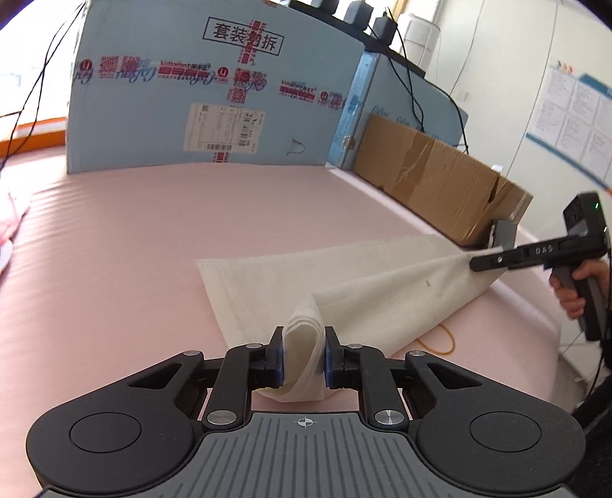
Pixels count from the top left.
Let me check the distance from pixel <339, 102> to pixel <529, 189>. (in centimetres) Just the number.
187.6
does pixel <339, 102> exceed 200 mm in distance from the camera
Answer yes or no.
Yes.
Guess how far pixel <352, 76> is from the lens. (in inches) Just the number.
18.1
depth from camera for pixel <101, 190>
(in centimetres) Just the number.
26.0
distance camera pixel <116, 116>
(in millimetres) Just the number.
274
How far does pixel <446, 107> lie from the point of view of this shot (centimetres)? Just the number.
64.9
